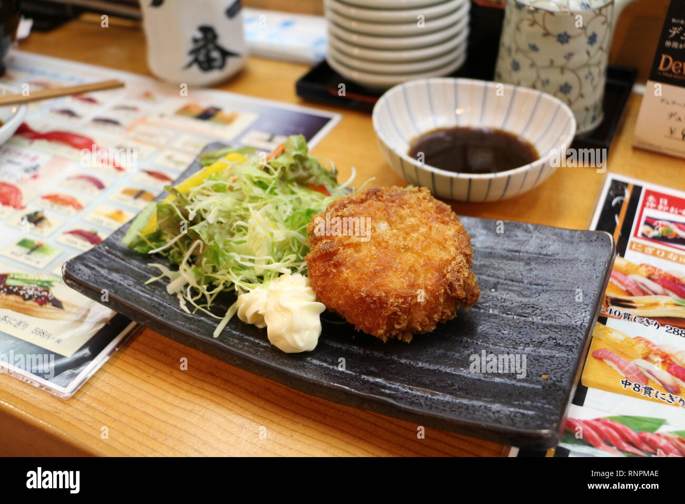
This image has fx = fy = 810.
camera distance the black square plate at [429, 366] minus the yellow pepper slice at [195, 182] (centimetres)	-6.8
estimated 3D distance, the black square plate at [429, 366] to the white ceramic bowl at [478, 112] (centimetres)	18.4
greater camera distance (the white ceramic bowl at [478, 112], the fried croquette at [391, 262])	white ceramic bowl
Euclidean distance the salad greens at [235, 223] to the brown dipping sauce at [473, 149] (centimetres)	14.2
